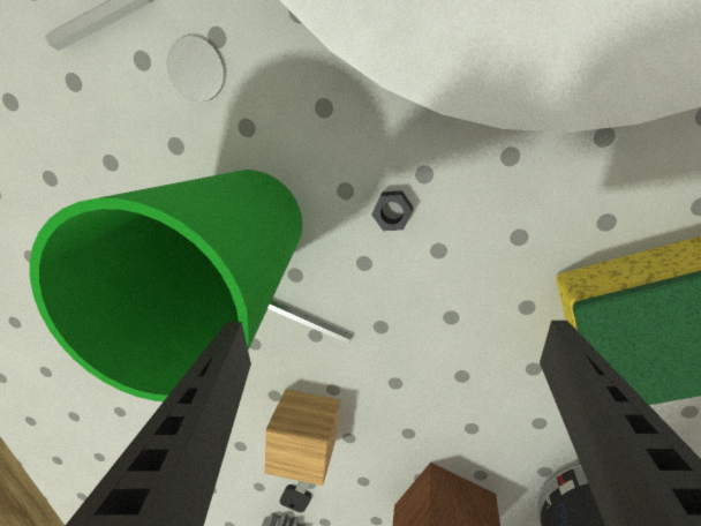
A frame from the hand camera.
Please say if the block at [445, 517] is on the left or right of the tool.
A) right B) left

A) right

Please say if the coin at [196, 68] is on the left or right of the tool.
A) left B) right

A) left

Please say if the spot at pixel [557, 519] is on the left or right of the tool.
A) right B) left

A) right

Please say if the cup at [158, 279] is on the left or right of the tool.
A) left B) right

A) left

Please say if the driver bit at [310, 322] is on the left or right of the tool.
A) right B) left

B) left

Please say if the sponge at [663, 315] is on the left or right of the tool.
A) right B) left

A) right

